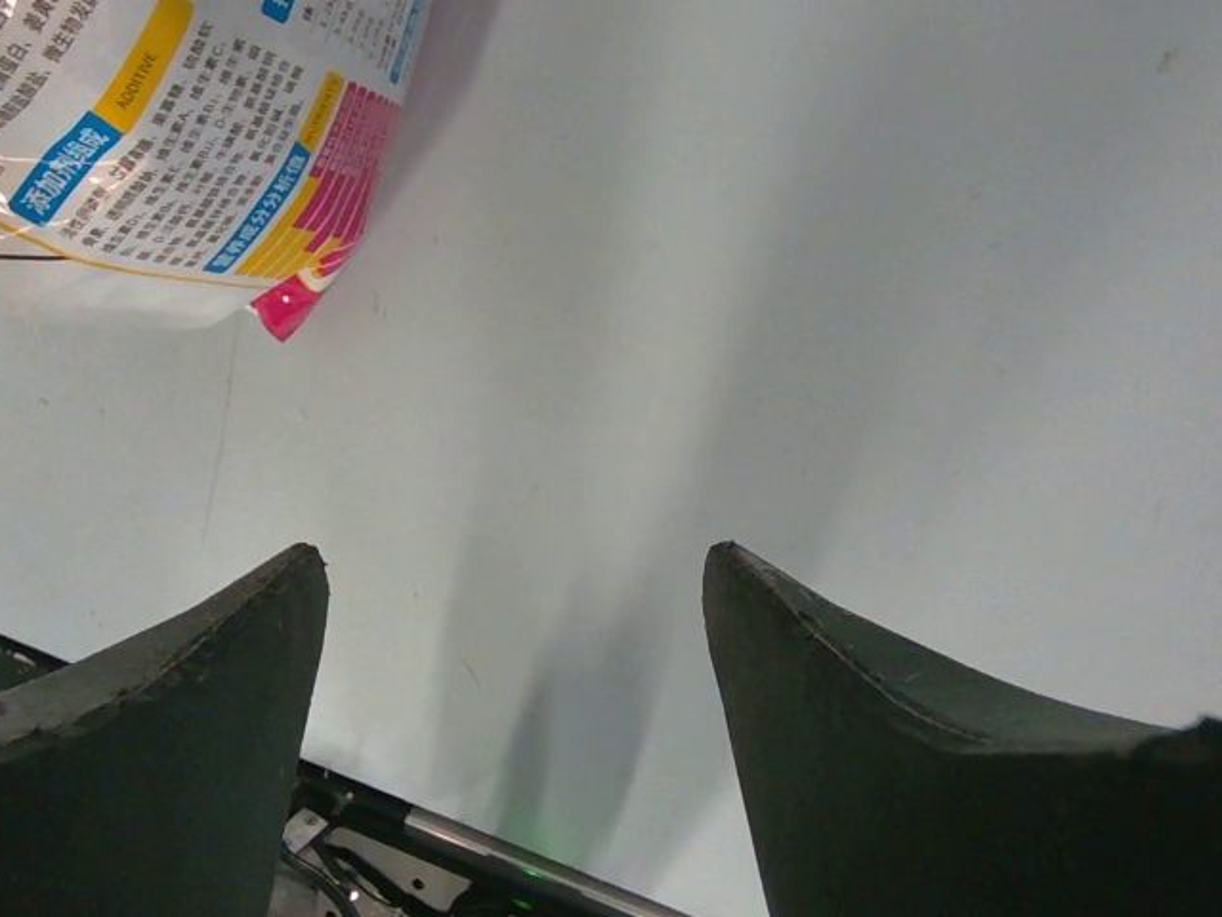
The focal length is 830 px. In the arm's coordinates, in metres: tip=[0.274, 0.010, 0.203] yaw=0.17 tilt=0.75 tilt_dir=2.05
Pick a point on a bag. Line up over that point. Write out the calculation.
Bag: at (100, 157)
Where the gripper would land: (648, 422)
Gap right in the picture ≈ -0.112 m
Gap up in the picture ≈ 0.082 m
Picture right, in the arm's axes = (cos(yaw), sin(yaw)) = (cos(0.17), sin(0.17)) = (0.986, 0.169)
Picture up, in the arm's axes = (-sin(yaw), cos(yaw)) = (-0.169, 0.986)
Move = gap right * picture right + gap up * picture up = -0.112 * (0.986, 0.169) + 0.082 * (-0.169, 0.986) = (-0.124, 0.062) m
New position = tip + move = (0.274, 0.010) + (-0.124, 0.062) = (0.150, 0.072) m
Distance to move = sqrt((-0.124)^2 + 0.062^2) = 0.139 m
Already lined up (within 0.02 m)? 0.139 >= 0.02, so no
